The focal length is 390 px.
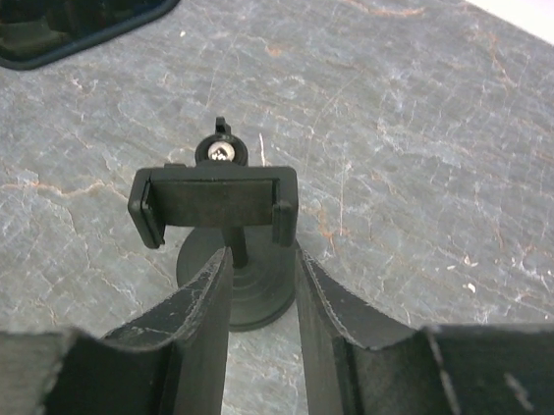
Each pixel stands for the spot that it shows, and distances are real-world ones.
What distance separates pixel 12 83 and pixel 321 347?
538 millimetres

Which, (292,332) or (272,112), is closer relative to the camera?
(292,332)

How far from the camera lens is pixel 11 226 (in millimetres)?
368

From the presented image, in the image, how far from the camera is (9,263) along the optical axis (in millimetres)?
349

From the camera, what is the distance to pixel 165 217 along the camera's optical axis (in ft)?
0.592

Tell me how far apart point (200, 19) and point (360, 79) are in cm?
23.6

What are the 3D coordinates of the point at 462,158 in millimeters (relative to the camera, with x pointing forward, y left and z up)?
(407, -196, 52)

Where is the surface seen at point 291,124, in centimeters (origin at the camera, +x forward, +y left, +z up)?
(42.9, -1.6, 9.3)

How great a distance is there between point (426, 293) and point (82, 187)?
1.145 feet

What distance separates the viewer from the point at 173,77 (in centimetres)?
46.4

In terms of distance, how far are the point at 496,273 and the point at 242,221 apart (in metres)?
0.274

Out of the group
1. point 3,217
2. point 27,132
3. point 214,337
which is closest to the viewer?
point 214,337

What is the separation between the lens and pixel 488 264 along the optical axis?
13.85 inches

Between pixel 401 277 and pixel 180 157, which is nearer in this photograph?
pixel 401 277

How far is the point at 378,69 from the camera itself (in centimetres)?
47.1

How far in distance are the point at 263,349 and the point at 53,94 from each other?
0.385m

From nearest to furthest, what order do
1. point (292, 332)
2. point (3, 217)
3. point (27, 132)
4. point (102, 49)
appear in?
point (292, 332), point (3, 217), point (27, 132), point (102, 49)

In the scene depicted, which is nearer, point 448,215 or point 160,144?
point 448,215

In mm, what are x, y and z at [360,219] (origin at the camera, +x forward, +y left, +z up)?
(373, -80, -11)

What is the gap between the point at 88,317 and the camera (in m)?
0.327

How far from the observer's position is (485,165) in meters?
0.403

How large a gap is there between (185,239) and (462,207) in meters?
0.269

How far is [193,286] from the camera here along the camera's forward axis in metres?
0.106
